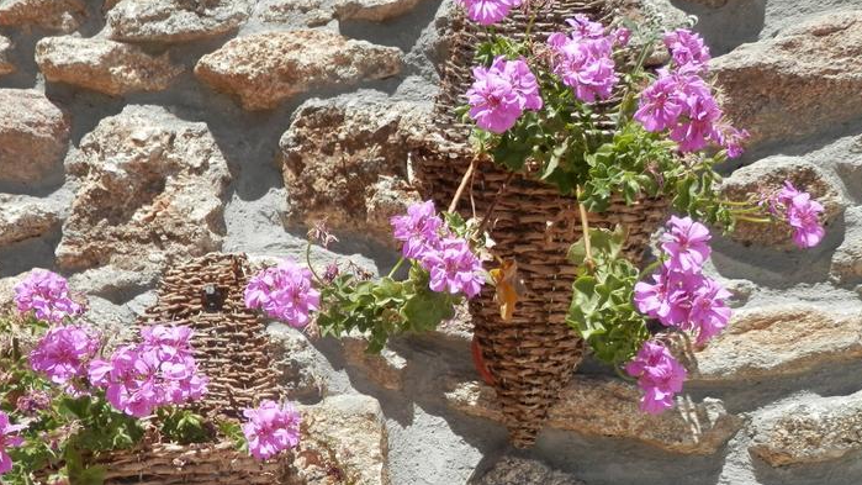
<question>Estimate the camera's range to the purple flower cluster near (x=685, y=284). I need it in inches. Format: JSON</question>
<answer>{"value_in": 45.5}</answer>
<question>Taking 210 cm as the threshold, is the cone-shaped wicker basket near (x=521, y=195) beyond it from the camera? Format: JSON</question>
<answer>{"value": false}</answer>
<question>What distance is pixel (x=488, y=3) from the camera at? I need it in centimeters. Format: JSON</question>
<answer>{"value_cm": 122.7}</answer>
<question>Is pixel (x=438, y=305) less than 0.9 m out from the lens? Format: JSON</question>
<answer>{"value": false}</answer>
